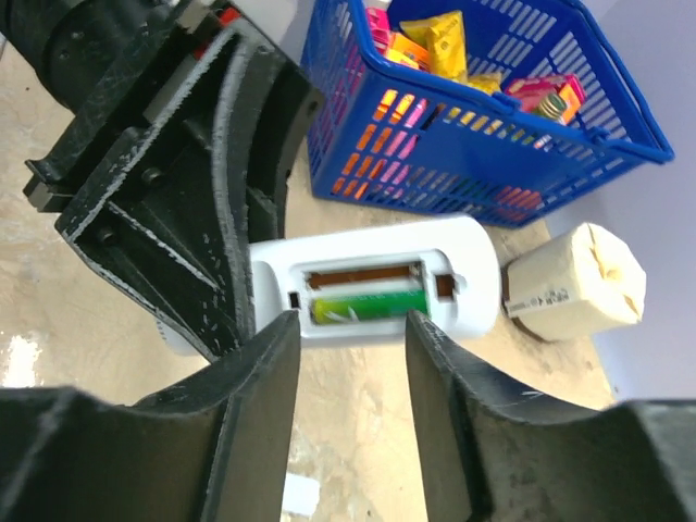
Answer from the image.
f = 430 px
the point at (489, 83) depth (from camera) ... 594mm
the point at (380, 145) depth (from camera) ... 414mm
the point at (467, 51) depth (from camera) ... 617mm
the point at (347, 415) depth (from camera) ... 393mm
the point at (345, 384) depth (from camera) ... 407mm
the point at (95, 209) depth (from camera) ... 145mm
